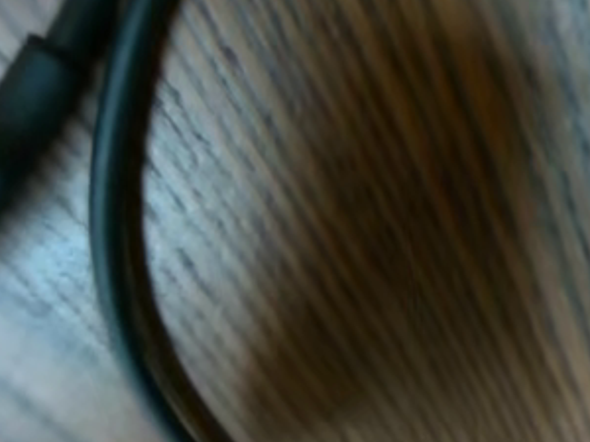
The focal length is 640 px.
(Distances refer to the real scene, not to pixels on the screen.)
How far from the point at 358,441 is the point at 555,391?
3.3 cm

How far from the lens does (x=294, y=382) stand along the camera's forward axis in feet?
0.33

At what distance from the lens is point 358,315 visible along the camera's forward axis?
93 millimetres

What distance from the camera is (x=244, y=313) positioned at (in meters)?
0.10

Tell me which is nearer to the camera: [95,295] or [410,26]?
[410,26]

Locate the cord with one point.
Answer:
(138, 344)

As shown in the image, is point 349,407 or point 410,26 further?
point 349,407

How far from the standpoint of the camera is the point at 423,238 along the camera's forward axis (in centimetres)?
8.6

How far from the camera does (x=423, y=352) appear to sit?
95mm

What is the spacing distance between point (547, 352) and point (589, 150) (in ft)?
0.11

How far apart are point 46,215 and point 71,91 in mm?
19

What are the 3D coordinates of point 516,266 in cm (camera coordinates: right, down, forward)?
(3.1, 0.6, 8.6)

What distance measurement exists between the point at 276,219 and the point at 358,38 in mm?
26

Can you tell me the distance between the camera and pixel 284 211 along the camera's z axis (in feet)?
0.29

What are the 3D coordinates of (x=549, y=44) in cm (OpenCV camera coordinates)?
(3.0, -2.1, 7.3)

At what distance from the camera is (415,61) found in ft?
0.25

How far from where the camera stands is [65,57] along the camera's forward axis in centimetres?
8.1
